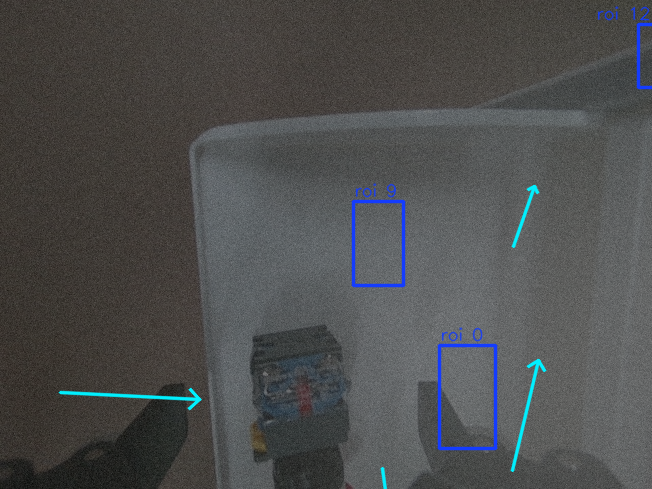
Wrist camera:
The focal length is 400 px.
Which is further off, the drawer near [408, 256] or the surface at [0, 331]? the surface at [0, 331]
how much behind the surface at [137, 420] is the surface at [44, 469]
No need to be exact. about 7 inches
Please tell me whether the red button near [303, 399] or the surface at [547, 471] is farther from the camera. the red button near [303, 399]
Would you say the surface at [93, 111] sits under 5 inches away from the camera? no
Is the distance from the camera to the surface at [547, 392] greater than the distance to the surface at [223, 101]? no
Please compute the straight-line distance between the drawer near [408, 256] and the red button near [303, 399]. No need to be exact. about 3 inches
